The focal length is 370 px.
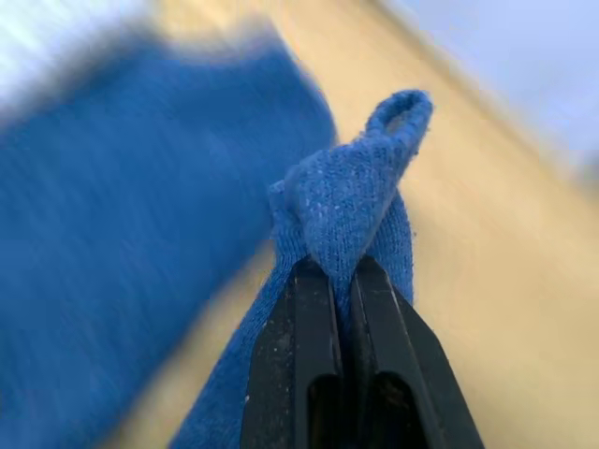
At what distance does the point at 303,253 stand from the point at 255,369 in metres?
0.034

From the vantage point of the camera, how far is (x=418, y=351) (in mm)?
64

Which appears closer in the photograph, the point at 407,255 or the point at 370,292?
the point at 370,292

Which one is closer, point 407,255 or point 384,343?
point 384,343

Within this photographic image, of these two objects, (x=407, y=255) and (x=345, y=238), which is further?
(x=407, y=255)

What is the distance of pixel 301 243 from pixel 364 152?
1.04 inches

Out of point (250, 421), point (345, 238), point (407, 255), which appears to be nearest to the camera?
point (250, 421)

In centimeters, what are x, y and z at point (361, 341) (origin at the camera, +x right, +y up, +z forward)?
(1.1, -2.2, 6.6)

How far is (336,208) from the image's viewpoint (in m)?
0.080

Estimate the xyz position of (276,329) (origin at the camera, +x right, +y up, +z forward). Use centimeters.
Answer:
(-0.4, -2.0, 6.8)

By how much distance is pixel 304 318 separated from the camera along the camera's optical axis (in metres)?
0.067

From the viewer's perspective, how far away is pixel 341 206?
0.081 metres

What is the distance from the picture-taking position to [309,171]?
8.5 cm

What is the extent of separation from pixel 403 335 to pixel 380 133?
51mm

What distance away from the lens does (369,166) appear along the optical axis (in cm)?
8.4

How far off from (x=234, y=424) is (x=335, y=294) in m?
0.038

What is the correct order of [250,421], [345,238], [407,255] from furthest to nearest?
[407,255] > [345,238] > [250,421]

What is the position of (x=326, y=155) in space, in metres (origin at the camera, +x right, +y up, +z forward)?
(0.006, 0.016, 0.086)

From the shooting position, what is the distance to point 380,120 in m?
0.101

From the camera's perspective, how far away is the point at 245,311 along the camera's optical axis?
0.348 feet

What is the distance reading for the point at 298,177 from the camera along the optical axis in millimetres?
86

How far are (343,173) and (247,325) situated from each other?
4.6cm
